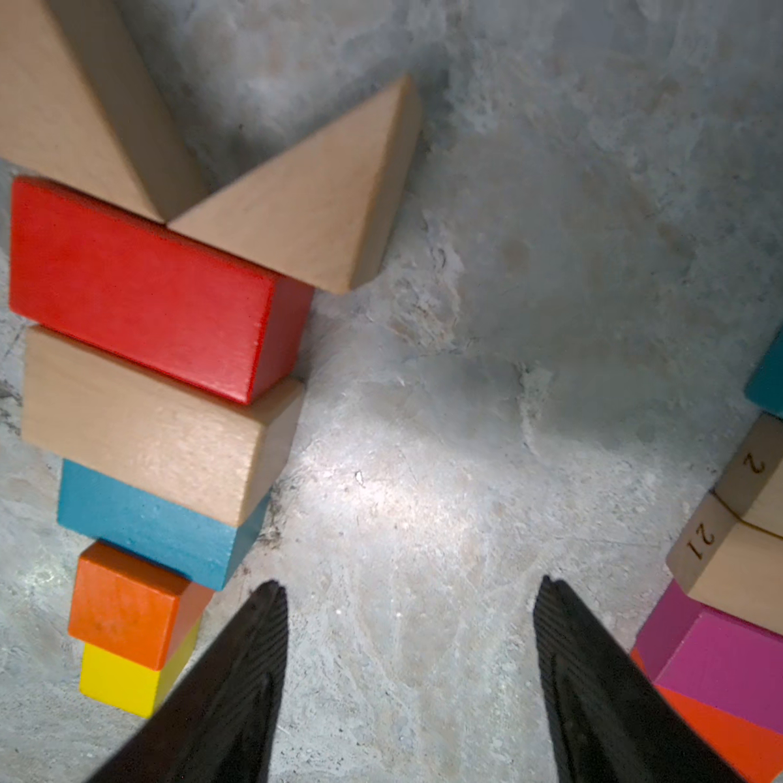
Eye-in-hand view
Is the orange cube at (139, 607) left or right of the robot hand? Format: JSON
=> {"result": "left"}
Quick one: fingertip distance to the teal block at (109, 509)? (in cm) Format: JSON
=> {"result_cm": 8.6}
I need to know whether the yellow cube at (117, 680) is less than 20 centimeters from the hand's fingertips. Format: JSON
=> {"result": true}
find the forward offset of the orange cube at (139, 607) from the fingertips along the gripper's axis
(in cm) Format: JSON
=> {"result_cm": 2.1}
